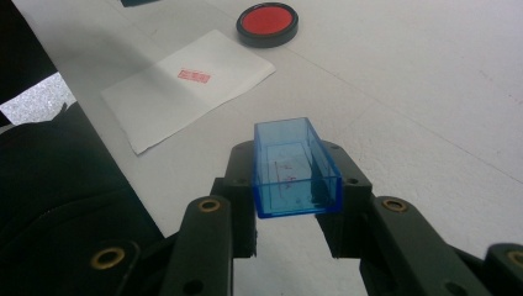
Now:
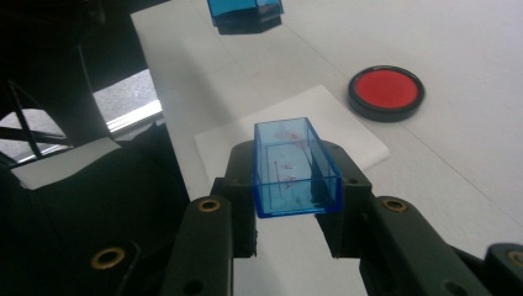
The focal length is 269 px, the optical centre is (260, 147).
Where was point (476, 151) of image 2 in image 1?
[340, 53]
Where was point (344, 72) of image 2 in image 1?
[234, 16]
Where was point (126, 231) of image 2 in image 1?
[43, 181]
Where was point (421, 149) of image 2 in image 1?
[300, 61]
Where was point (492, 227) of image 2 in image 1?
[352, 101]
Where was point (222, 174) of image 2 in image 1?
[134, 116]
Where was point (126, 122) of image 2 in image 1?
hidden
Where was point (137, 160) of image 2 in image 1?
[46, 128]
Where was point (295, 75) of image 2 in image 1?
[191, 26]
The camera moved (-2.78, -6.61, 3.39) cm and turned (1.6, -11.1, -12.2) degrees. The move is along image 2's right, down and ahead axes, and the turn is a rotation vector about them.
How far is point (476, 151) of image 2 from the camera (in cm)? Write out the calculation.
Match in image 1: (340, 53)
Lens distortion: small
Without the rotation = (340, 53) rotated by (-1.6, 11.1, 12.2) degrees = (419, 80)
Disparity in y = 80 − 151 = -71 px
Pixels from centre = 80 − 147 = -67 px
Depth = (focal length × move down − pixels from centre × move ahead) / disparity = (269 × (-6.61) − (-67) × 3.39) / (-71) = (-1778.09 − (-227.13)) / (-71) = -1550.96 / (-71) = 21.8 cm
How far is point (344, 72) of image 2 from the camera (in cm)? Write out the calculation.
Match in image 1: (234, 16)
Lens distortion: small
Without the rotation = (234, 16) rotated by (-1.6, 11.1, 12.2) degrees = (313, 27)
Disparity in y = 27 − 72 = -45 px
Pixels from centre = 27 − 147 = -120 px
Depth = (focal length × move down − pixels from centre × move ahead) / disparity = (269 × (-6.61) − (-120) × 3.39) / (-45) = (-1778.09 − (-406.8)) / (-45) = -1371.29 / (-45) = 30.5 cm
